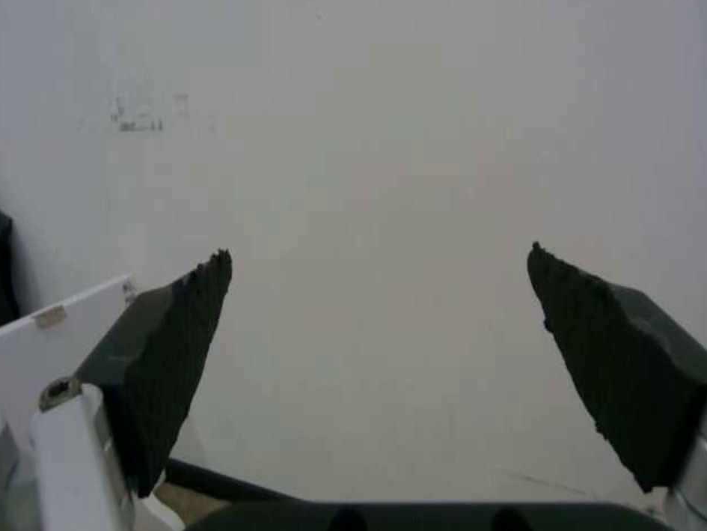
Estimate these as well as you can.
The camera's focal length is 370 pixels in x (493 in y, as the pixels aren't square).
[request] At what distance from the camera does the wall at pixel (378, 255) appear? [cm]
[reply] I'd say 63 cm.
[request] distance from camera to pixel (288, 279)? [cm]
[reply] Somewhere near 69 cm.
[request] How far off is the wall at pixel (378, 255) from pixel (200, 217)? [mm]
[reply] Close to 368 mm.
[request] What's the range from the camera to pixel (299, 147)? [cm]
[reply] It's about 63 cm away.
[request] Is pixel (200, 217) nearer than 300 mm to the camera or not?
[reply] nope
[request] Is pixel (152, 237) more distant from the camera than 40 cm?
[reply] yep
